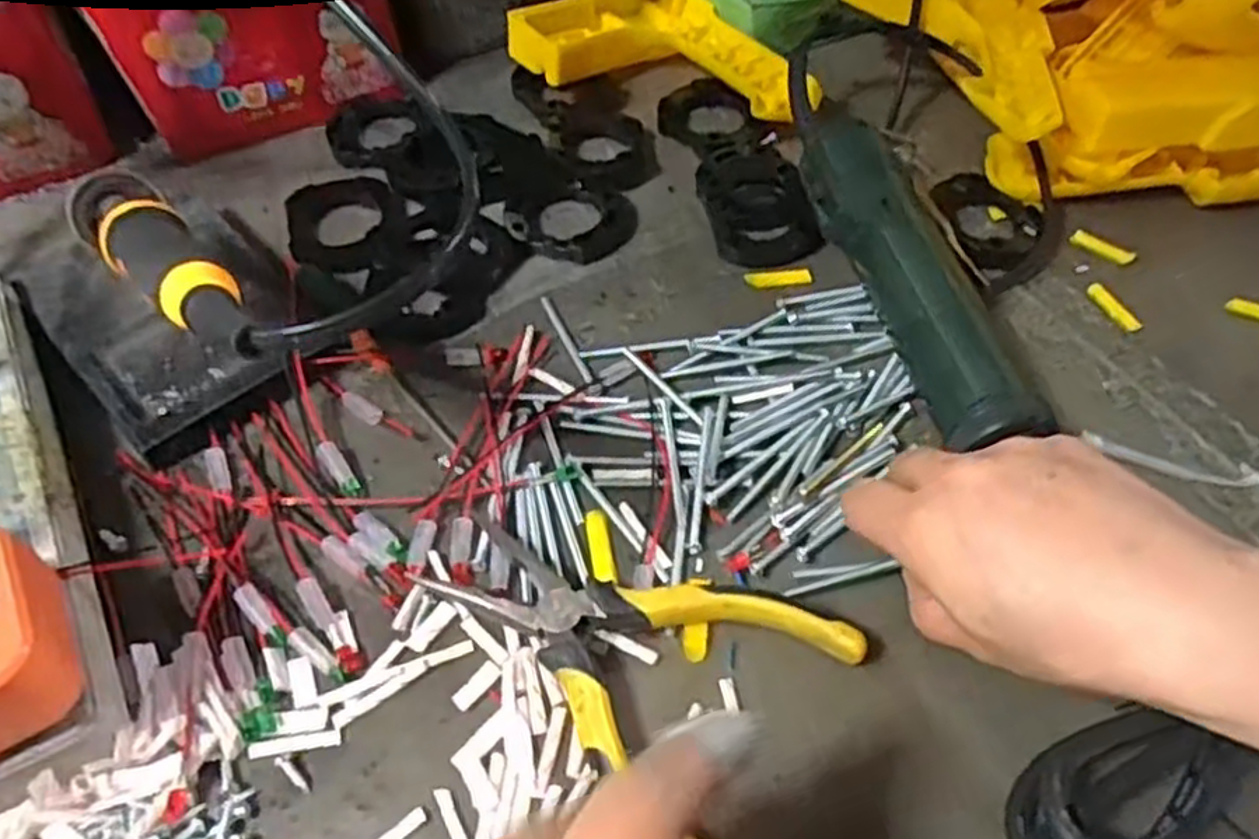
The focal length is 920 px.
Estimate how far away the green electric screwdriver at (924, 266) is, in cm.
40.0
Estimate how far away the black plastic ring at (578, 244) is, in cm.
45.3
